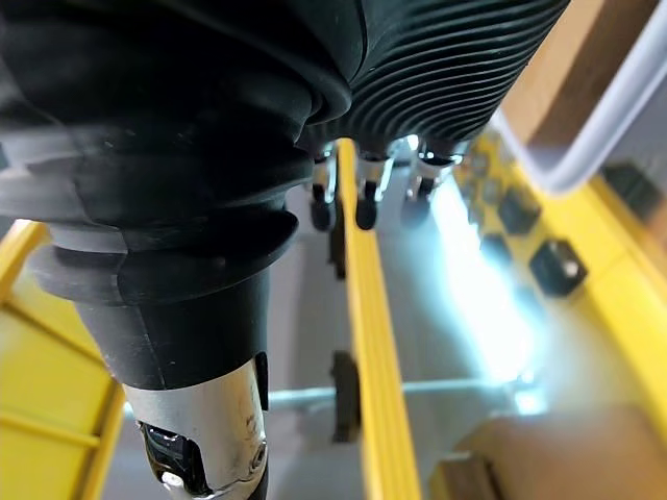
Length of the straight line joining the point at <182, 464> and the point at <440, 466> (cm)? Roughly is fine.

59 cm

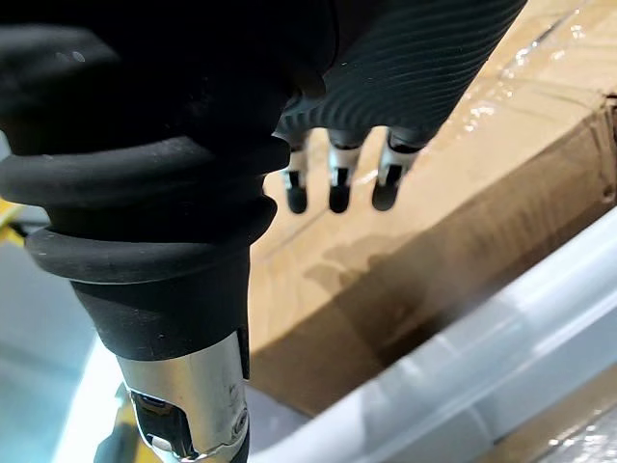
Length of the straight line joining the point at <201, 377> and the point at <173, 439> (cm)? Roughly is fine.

2 cm

